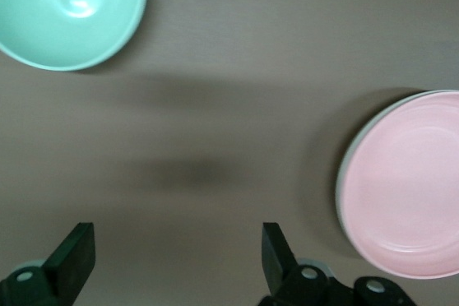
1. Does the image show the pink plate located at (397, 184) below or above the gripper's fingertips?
Above.
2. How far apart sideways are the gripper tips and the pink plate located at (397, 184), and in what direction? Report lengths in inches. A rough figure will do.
Right by 9 inches.
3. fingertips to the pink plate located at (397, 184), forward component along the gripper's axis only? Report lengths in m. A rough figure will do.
0.17 metres.
